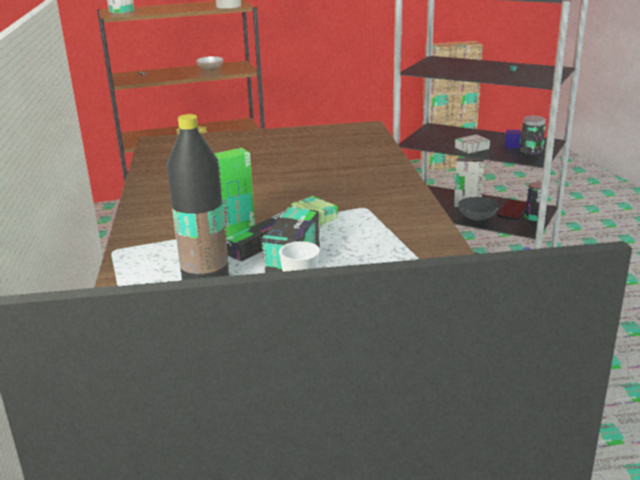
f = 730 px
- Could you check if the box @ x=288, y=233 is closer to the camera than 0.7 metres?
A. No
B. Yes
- A
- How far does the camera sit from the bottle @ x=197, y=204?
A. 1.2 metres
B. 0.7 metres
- A
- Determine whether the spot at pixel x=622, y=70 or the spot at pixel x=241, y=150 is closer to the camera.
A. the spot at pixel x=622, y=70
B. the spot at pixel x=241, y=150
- B
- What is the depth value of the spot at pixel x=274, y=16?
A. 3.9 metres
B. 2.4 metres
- A
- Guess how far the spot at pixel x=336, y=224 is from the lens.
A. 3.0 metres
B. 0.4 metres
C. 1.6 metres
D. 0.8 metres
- C
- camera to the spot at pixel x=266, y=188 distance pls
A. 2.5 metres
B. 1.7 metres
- B
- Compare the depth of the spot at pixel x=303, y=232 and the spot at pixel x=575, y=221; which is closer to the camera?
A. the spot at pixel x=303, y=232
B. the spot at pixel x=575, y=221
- A
